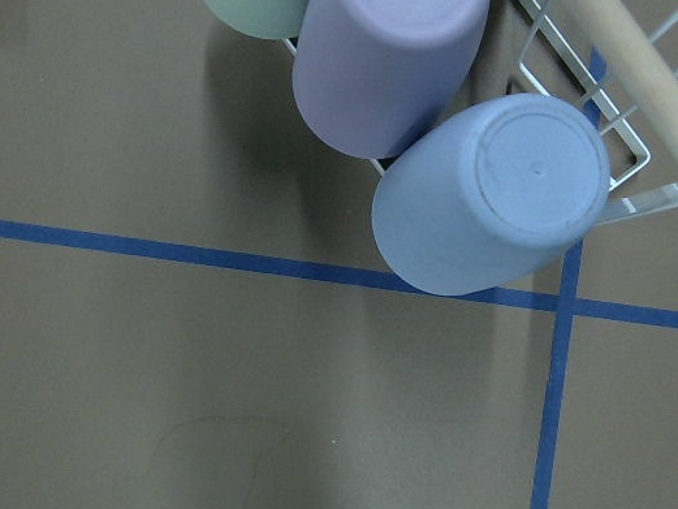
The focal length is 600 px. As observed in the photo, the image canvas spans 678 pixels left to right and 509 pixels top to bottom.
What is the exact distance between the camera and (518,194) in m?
0.180

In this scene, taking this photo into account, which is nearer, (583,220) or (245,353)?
(583,220)

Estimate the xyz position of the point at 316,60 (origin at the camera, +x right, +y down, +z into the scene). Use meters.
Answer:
(-0.008, -0.069, 0.215)

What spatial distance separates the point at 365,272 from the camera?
0.351 m

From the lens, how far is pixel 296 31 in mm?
269

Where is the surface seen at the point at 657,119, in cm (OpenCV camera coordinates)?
(10.7, -4.6, 19.8)

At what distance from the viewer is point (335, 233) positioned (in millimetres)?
351

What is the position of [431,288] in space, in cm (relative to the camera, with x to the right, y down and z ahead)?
(3.6, 1.3, 23.1)

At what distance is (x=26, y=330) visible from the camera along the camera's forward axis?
35.8 centimetres

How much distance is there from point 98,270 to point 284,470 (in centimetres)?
16.0

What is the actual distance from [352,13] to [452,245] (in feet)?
0.262

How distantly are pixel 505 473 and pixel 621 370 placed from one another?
0.090m

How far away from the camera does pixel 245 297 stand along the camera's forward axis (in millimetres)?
353

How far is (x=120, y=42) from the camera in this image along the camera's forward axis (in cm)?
35.7

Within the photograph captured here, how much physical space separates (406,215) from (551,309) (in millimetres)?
173

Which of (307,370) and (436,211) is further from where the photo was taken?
(307,370)

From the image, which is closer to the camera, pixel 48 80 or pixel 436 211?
pixel 436 211

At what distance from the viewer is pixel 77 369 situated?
35.6cm

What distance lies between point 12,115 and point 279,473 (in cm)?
26.1

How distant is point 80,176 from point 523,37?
269mm

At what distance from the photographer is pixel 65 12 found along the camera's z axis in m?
0.358
